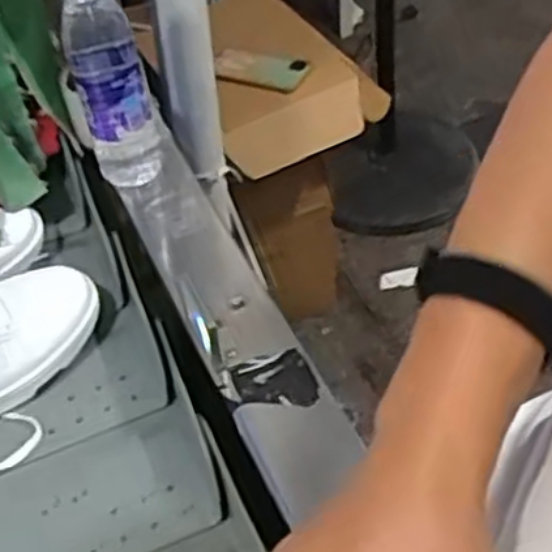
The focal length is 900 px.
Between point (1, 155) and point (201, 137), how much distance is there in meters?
0.411

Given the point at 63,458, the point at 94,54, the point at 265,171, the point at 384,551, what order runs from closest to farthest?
1. the point at 384,551
2. the point at 63,458
3. the point at 94,54
4. the point at 265,171

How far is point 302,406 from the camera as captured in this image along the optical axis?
0.700m

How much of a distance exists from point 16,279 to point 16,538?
0.230 m

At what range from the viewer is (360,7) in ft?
7.929

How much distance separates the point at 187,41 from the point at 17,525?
656 millimetres

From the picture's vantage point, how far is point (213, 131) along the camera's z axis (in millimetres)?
1247

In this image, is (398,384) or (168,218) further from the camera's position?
(168,218)

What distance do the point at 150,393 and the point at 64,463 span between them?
9.4 centimetres

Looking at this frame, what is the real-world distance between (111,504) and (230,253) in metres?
0.246

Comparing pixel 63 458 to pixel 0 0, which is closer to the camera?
pixel 63 458

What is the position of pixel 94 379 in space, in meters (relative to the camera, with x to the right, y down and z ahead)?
(-0.162, 0.092, 0.804)

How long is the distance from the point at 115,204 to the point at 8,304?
156 mm

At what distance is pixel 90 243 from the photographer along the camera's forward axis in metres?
0.932

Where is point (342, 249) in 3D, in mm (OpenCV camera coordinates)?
(131, -52, 1783)

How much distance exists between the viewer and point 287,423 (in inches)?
27.25

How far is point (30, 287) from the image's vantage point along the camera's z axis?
32.07 inches

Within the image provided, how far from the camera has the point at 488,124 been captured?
2042 millimetres

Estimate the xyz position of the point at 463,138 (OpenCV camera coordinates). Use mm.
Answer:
(404, -295, 1951)

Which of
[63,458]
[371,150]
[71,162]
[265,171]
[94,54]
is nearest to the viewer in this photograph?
[63,458]

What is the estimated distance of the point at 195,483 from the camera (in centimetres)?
73.0

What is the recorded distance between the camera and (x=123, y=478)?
739mm
